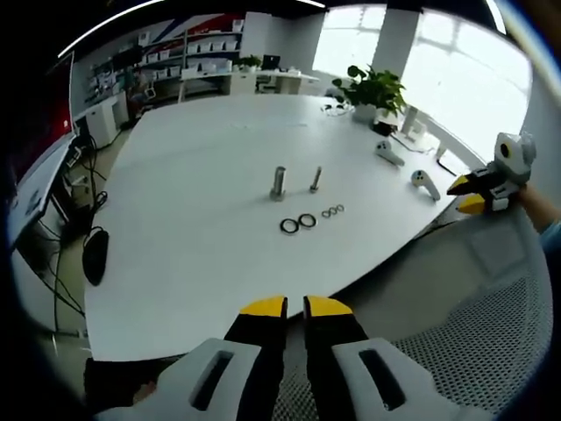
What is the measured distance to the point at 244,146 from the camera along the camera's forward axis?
0.507m

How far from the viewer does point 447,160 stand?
92.0cm

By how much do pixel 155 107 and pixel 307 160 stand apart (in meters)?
5.113

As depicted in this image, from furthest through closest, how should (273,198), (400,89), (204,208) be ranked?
(400,89)
(273,198)
(204,208)

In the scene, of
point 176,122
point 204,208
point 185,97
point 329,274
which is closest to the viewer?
point 329,274

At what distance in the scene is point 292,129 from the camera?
0.642 meters

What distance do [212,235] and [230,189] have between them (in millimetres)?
118

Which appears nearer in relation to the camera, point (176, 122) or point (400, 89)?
point (176, 122)

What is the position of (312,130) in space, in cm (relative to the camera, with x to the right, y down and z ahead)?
(8.0, -32.6, 67.2)

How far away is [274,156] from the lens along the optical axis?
485 mm

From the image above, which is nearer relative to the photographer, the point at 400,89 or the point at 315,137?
the point at 315,137

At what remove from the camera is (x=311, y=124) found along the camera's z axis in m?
0.714

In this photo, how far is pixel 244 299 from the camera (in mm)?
233

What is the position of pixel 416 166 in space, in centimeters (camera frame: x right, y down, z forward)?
(55.1, -21.1, 66.8)

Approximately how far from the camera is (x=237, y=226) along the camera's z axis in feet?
1.030

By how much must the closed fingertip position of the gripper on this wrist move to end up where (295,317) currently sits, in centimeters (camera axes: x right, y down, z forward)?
(0.8, 9.5, 10.6)

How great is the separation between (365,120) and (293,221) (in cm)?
90.0

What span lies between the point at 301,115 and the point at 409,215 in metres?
0.659

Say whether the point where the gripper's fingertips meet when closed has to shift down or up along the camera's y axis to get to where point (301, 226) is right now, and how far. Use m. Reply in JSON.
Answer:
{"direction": "up", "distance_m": 0.027}

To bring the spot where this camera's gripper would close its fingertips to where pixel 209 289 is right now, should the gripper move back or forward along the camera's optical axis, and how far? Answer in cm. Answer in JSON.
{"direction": "forward", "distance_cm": 10.6}

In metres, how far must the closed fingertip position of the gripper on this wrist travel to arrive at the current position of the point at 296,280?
0.150

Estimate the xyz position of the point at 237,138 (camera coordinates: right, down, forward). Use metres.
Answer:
(-0.171, -0.240, 0.537)

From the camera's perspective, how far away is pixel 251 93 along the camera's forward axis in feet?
8.604

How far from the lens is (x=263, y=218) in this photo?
0.335 meters

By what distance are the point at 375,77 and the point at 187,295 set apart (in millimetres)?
1174

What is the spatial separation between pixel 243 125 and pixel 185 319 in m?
0.628

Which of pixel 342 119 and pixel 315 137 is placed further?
pixel 342 119
